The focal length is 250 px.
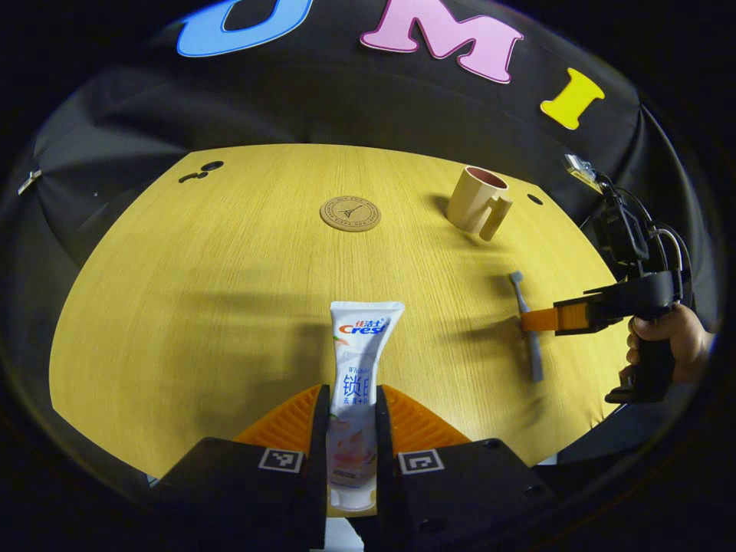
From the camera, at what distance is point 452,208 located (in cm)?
36.7

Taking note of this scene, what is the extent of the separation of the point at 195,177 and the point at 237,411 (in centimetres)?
48.1

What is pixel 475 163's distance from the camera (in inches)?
22.85

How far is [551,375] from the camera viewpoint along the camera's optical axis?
0.216 metres

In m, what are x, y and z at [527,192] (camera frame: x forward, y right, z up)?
(0.575, 0.473, 0.281)

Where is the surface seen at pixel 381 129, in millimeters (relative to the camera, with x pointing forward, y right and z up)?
(497, 37, 401)

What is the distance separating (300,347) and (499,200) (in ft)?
1.050

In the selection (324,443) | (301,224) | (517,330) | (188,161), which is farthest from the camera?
(188,161)

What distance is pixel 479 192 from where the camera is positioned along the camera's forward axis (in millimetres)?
313

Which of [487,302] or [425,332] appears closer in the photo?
[425,332]

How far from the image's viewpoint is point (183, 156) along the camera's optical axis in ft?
1.449

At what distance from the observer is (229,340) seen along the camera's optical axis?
19.1 cm

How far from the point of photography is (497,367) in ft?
0.717

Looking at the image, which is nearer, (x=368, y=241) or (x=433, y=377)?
(x=433, y=377)

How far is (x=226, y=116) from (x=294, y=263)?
1.620 feet

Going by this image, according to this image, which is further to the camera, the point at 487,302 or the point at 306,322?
the point at 487,302

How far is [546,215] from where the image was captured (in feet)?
1.672

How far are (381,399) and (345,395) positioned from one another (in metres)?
0.019

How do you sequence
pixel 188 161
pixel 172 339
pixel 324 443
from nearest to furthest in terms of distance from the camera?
1. pixel 324 443
2. pixel 172 339
3. pixel 188 161

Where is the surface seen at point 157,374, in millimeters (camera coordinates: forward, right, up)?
(146, -194, -102)

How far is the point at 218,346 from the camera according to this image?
184 millimetres

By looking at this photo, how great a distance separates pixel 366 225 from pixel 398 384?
231 millimetres

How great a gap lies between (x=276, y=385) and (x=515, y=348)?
0.838ft
